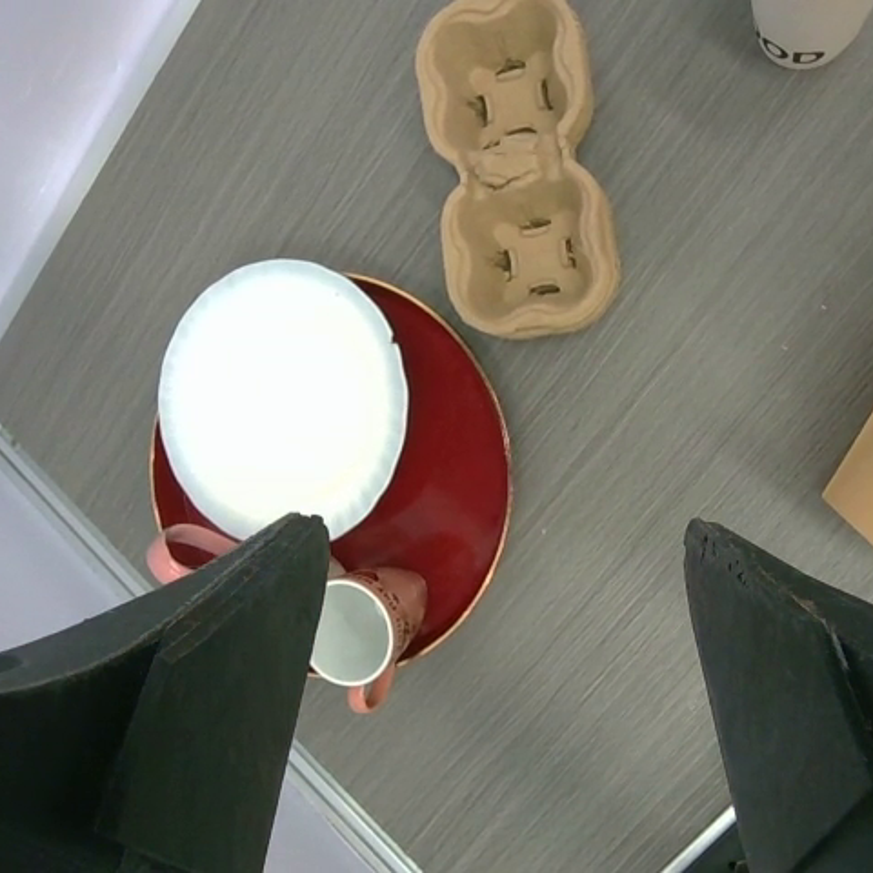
<question>can u tell if the red plate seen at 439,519 is left or right of gripper</question>
<answer>left</answer>
<question>How far must the jaws travel forward to reach the level of the red plate?</question>
<answer>21 centimetres</answer>
<question>Would the gripper still be short of the lid seen at 282,382 after advancing 58 centimetres in the direction it points?</question>
<answer>no</answer>
<question>How far must I translate sideways so my jaws align with the lid seen at 282,382?</question>
<answer>left 17 centimetres</answer>
